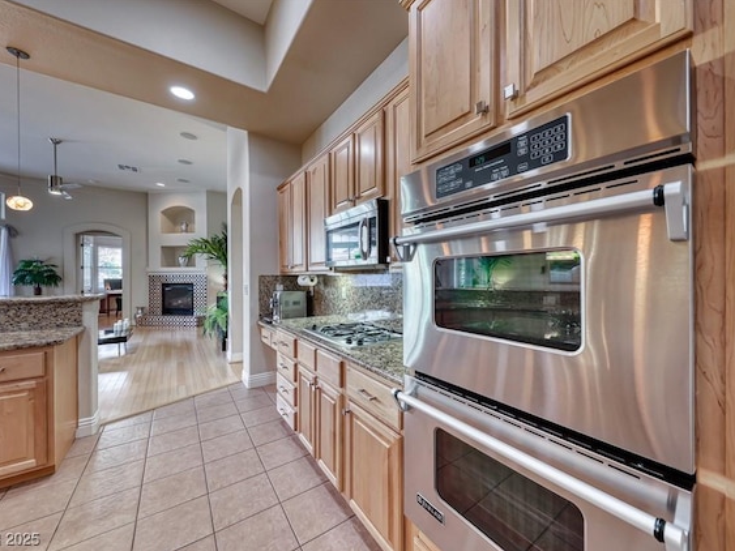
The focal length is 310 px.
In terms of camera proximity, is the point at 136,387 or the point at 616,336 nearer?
the point at 616,336

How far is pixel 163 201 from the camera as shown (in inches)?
328

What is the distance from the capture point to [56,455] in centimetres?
220

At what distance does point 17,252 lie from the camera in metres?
7.15

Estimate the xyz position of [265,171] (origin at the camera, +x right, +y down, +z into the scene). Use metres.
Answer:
(-1.18, -1.22, 3.77)

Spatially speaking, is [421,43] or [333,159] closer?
[421,43]

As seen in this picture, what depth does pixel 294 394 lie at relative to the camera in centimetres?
231

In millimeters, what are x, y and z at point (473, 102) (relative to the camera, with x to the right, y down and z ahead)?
(334, -540, 962)

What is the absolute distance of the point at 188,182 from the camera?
736 centimetres

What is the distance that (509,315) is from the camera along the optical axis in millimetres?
854

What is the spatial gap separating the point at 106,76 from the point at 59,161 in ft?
17.1

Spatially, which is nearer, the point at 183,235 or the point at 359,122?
the point at 359,122

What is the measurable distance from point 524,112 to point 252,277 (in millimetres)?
3353

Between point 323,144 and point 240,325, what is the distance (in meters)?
2.69

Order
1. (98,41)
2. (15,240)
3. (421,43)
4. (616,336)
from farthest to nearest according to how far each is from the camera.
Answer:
(15,240) > (98,41) > (421,43) > (616,336)

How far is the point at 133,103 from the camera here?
4.00m

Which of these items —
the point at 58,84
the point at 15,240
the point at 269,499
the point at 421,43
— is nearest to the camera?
the point at 421,43

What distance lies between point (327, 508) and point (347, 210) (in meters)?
1.77

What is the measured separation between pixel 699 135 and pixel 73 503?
305 centimetres

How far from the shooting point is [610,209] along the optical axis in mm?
579

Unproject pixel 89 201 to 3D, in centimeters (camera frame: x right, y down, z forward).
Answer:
(-655, -175, 781)

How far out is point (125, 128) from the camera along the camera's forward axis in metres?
4.75

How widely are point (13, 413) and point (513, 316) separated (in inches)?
115
